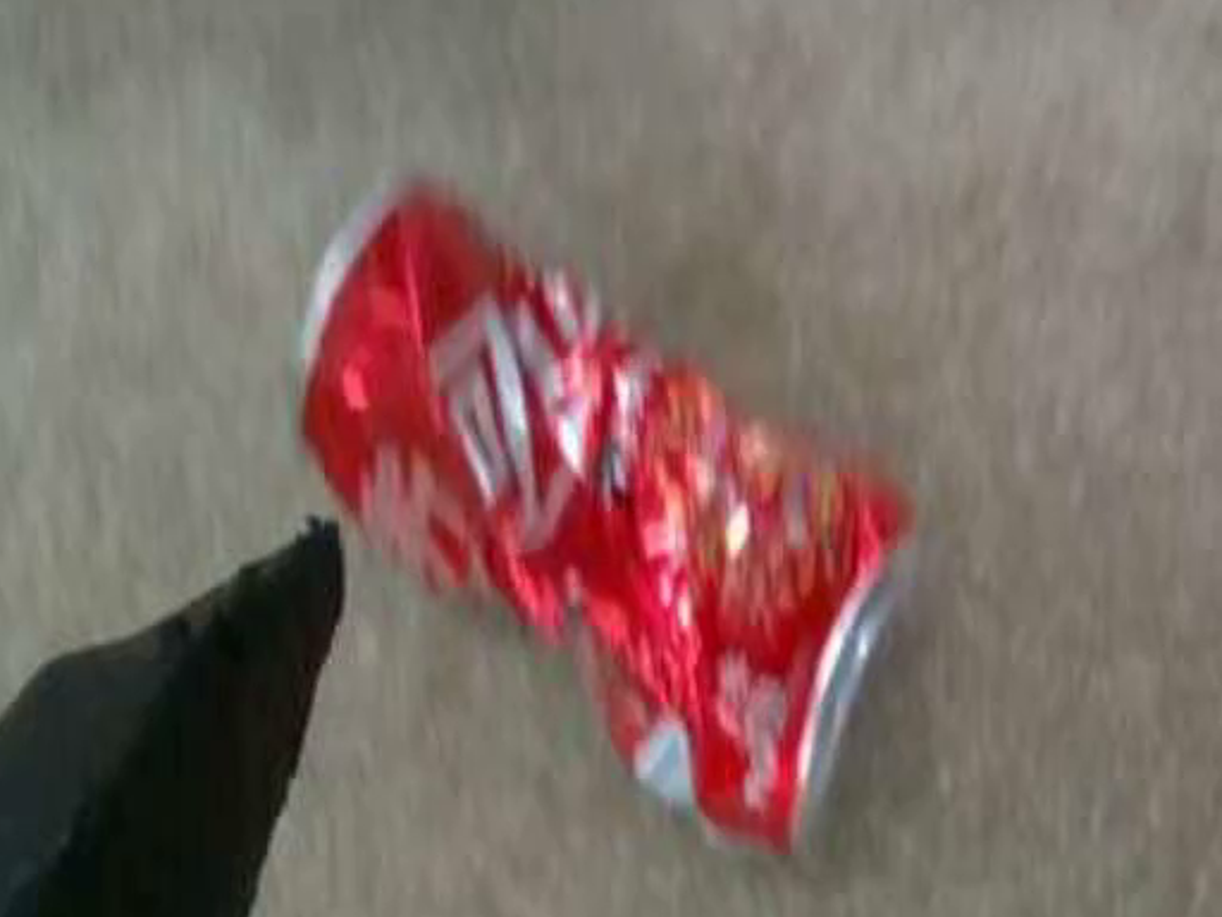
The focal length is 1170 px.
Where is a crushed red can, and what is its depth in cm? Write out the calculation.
Location: (547, 464)
Edges: (303, 329), (856, 692)
Size in the image = sqrt((856 - 303)^2 + (692 - 329)^2) = 661 px
Real size: about 12.3 cm
Distance from the camera = focal length * real size / size in the image = 1170 * 12.3 / 661 = 21.8 cm
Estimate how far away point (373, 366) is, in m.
0.234
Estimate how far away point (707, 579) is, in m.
0.234
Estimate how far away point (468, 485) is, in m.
0.232
